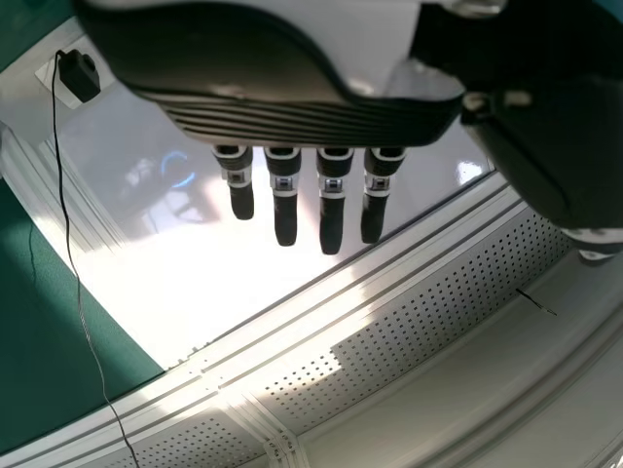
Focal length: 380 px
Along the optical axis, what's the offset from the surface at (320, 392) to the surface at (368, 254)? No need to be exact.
About -4 inches
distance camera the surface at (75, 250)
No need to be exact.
About 19 inches
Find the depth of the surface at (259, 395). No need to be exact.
About 26 inches
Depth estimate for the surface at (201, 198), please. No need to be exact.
About 20 inches
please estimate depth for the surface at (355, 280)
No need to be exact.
About 25 inches
